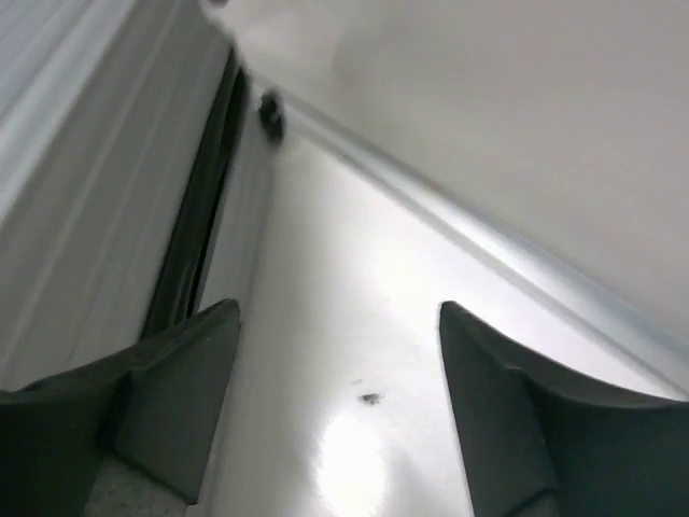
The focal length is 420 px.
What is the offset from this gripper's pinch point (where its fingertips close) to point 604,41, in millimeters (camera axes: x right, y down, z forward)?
(128, -124, 55)

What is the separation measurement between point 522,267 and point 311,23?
31.0 cm

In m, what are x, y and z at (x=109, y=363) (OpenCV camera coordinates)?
(-0.051, 0.023, 0.088)

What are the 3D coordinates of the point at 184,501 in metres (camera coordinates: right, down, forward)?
(-0.042, 0.060, 0.102)

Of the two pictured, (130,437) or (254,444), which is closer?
(130,437)

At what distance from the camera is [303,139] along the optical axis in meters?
0.486

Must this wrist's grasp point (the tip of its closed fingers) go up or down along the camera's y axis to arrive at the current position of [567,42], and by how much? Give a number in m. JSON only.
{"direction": "up", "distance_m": 0.131}

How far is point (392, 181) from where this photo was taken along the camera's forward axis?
1.386 ft

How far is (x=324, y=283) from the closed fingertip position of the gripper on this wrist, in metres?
0.219

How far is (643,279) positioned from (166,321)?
30.4cm

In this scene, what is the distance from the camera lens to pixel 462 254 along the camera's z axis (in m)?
0.358

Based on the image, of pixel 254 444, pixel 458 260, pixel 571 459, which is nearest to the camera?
pixel 571 459

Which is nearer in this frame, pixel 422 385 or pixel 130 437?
pixel 130 437

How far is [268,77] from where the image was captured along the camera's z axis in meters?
0.587

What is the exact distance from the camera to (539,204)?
0.320m

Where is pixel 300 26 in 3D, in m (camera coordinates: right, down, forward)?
(-0.056, -0.240, 0.439)

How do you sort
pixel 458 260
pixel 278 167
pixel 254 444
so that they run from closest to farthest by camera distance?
pixel 254 444 → pixel 458 260 → pixel 278 167

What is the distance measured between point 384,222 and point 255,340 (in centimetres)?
15.6

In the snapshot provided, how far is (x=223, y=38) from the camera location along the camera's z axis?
32.7 cm

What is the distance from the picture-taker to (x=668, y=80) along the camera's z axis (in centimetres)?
19.3

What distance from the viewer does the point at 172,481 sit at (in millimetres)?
96

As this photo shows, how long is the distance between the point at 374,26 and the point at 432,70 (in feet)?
0.220

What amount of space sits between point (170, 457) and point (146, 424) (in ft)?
0.051

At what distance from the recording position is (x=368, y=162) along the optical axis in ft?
1.460

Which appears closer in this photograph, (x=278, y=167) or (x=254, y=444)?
(x=254, y=444)

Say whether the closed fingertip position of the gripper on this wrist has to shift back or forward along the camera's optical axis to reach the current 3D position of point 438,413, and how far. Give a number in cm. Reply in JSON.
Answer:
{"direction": "forward", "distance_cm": 14.0}

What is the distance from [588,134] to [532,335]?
0.472ft
